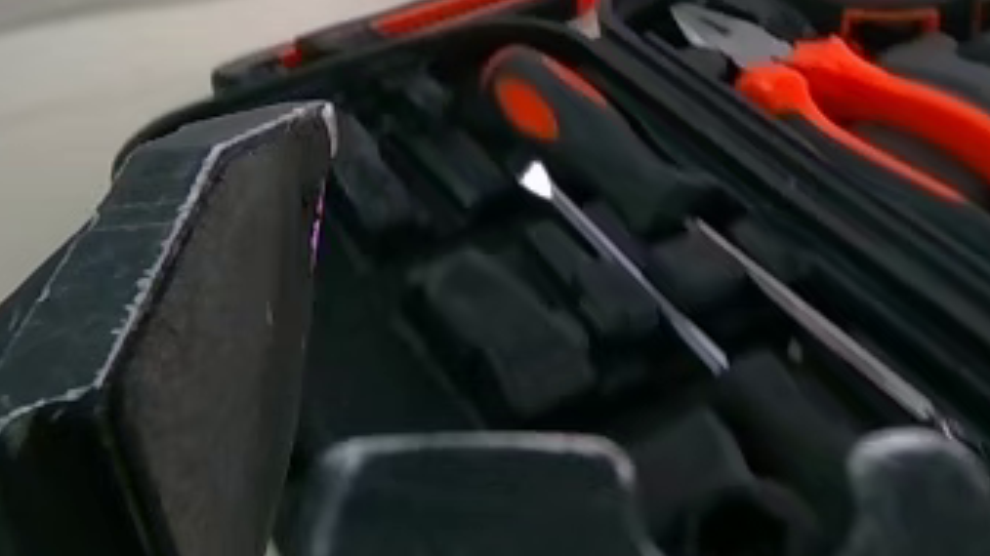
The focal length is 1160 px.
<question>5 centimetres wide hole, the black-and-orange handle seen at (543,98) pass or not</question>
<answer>Yes.</answer>
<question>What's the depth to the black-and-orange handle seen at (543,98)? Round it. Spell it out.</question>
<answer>Thirty-three centimetres.</answer>
